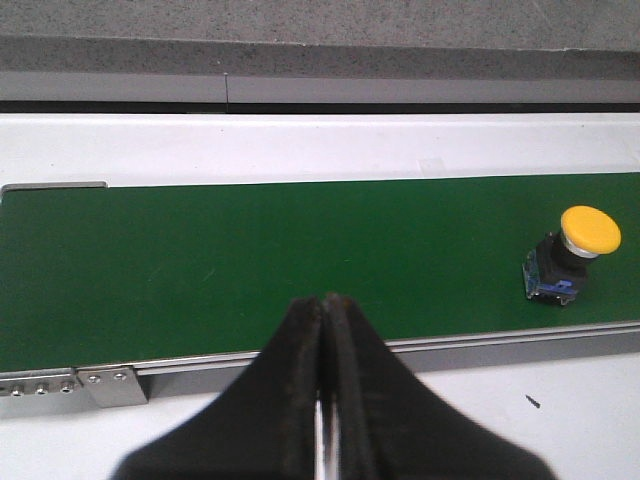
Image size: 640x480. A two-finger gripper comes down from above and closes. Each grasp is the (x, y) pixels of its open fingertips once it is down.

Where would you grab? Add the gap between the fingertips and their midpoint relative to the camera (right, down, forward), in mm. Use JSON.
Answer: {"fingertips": [[532, 246], [608, 256]], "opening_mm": 54, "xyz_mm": [174, 24, 344]}

